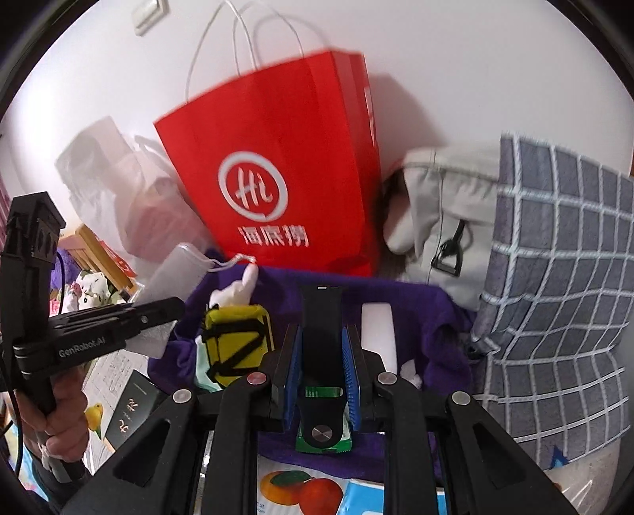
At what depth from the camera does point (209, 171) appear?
23.9 cm

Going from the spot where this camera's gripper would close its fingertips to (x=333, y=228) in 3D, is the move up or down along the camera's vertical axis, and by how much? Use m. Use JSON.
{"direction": "up", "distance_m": 0.079}

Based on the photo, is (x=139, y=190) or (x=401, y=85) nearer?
(x=401, y=85)

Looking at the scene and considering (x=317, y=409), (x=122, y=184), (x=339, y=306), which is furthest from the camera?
(x=122, y=184)

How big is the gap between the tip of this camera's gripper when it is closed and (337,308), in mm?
17

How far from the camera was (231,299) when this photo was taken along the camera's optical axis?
0.27 m

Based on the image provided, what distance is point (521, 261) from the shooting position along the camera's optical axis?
138 millimetres

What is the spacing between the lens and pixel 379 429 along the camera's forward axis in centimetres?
6.7

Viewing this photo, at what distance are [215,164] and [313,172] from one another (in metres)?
0.11

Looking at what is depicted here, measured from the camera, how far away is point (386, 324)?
0.21 meters

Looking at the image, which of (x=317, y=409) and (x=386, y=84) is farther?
(x=386, y=84)

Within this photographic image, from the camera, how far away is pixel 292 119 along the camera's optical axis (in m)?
0.18

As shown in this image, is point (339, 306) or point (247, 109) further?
point (247, 109)

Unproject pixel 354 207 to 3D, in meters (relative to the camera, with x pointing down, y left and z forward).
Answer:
(-0.060, -0.031, 0.229)

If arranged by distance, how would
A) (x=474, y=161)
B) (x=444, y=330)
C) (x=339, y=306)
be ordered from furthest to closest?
(x=444, y=330) > (x=474, y=161) > (x=339, y=306)

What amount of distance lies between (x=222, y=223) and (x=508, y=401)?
15.33 inches

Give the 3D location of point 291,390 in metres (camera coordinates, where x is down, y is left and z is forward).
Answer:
(0.043, 0.011, 0.079)

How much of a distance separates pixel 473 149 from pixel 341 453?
1.000ft

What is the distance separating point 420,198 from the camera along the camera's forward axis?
8.54 inches

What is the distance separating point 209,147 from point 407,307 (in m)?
0.28

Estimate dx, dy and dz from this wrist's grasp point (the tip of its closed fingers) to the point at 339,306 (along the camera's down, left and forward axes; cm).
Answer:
(-1.6, -0.9, 0.4)

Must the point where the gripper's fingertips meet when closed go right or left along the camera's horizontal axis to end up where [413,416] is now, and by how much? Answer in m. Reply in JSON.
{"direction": "right", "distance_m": 0.026}

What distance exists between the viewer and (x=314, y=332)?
0.408 ft

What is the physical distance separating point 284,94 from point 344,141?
0.07 m

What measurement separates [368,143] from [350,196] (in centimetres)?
6.3

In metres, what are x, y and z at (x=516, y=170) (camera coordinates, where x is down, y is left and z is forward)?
(-0.069, -0.135, 0.120)

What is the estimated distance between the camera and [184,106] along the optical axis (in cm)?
18.4
